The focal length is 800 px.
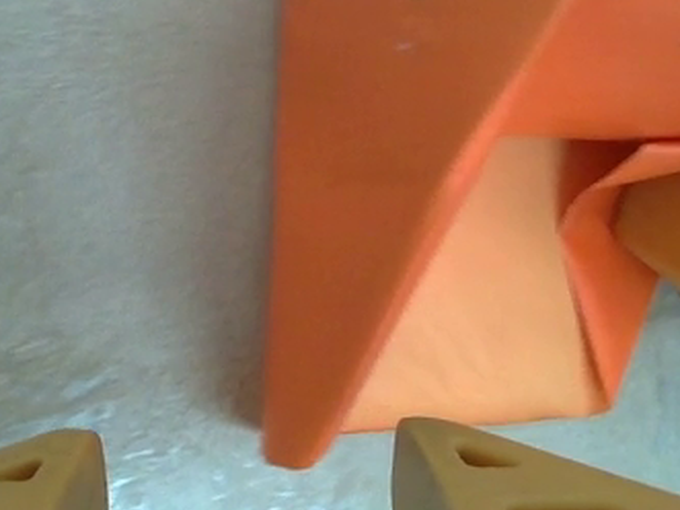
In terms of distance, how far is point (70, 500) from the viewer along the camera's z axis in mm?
78

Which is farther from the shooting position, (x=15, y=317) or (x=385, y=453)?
(x=385, y=453)

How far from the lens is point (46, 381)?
0.12 m

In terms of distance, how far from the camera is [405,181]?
0.11 m

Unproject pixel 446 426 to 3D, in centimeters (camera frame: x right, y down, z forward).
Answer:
(1.1, 1.9, 9.3)

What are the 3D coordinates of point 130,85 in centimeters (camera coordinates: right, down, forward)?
(-3.5, -2.8, 12.7)

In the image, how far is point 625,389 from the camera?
0.686 feet

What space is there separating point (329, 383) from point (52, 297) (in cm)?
4.4

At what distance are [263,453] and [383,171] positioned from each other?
0.05 meters

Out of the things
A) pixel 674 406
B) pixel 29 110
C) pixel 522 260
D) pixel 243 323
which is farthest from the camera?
pixel 674 406

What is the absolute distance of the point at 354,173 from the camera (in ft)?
0.38

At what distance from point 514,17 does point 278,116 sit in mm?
56

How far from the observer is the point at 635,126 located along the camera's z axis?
6.28 inches

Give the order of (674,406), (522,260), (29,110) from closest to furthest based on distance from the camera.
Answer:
(29,110) < (522,260) < (674,406)

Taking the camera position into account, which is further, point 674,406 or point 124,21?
point 674,406

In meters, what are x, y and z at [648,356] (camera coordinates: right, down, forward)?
(0.076, 0.025, 0.214)

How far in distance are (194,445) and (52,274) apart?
0.127ft

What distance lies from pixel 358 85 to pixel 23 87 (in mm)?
51

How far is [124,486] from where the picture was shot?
0.13m

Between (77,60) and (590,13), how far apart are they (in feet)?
0.25

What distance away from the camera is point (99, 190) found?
12.5 centimetres

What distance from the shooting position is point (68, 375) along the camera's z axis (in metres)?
0.12

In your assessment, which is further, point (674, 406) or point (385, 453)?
point (674, 406)
